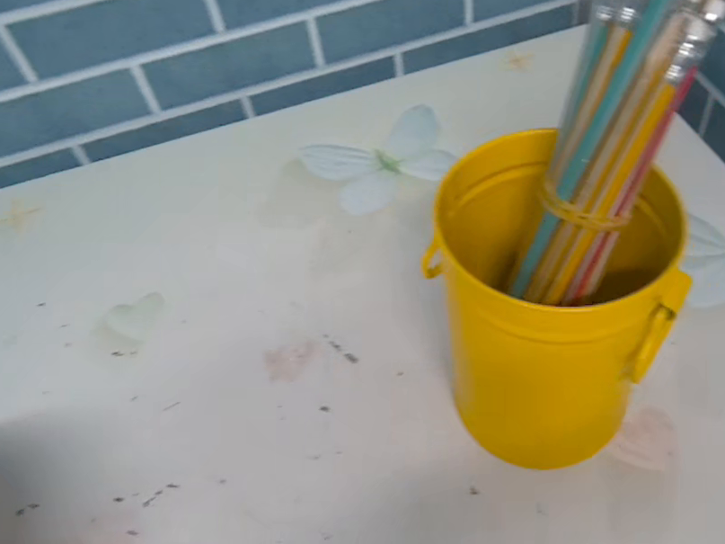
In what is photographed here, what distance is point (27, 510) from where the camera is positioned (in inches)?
12.90

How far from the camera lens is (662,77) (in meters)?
0.209

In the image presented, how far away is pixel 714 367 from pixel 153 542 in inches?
12.11

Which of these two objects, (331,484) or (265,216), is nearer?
(331,484)

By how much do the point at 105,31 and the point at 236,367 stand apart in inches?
9.87

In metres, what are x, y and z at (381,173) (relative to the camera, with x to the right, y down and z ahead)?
(0.018, -0.064, 0.461)

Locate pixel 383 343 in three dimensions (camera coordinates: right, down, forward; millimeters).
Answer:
(15, 41, 358)

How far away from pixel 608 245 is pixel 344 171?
0.254 meters

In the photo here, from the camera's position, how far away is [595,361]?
0.233 m

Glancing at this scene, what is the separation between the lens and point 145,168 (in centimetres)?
50.1

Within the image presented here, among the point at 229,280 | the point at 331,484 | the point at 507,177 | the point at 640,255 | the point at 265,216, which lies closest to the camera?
the point at 640,255

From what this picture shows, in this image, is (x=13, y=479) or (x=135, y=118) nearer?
(x=13, y=479)

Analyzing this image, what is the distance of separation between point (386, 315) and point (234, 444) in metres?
0.112

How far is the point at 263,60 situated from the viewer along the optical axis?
506 millimetres

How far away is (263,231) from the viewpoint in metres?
0.438

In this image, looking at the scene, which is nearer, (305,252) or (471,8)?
(305,252)

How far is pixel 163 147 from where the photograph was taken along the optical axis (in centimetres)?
51.6

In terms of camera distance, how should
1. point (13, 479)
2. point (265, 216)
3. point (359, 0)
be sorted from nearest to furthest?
point (13, 479), point (265, 216), point (359, 0)

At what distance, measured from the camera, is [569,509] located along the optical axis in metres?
0.273

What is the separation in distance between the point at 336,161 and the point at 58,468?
0.861ft

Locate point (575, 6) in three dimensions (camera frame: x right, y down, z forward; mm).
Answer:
(179, -200, 514)

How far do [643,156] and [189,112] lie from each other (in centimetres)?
38.4

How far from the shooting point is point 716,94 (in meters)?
0.461
